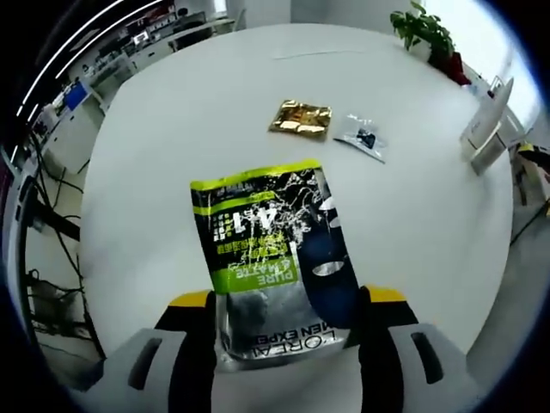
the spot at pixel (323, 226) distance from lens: 138 mm
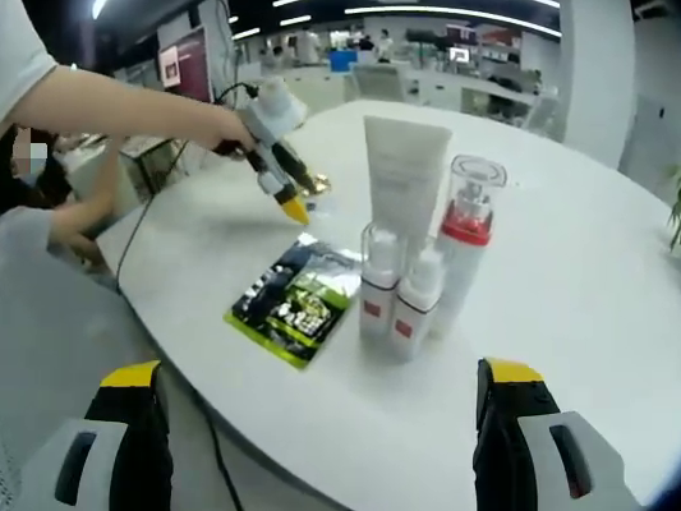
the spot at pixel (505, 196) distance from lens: 436 mm
